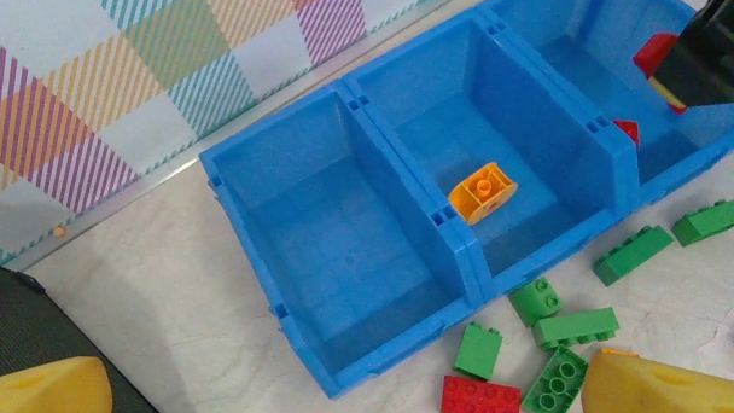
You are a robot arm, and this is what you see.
If a spotlight crossed the photo starting at the right edge, would it light the green lego seen at (x=641, y=246) before or after lighting the centre?
Before.
Would the green lego seen at (x=641, y=246) be cut away before the middle if you cropped the photo bit by bit from its left side?
No.
